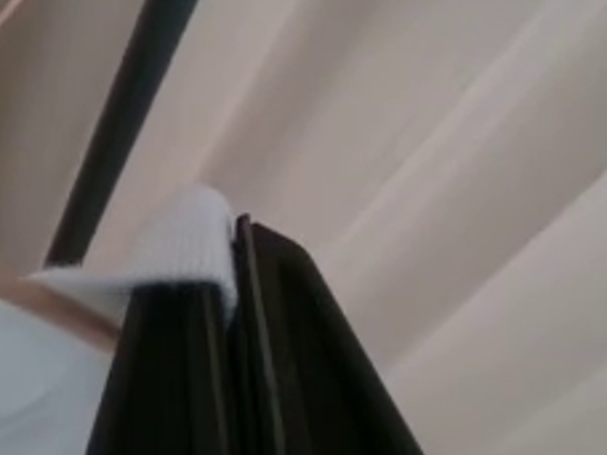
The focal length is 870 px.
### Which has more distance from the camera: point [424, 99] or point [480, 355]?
point [480, 355]

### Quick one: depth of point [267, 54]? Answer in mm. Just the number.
629

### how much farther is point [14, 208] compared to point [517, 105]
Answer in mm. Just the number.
162

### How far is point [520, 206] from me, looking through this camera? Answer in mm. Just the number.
706

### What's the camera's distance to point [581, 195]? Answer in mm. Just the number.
690

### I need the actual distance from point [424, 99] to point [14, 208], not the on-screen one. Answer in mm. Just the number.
401

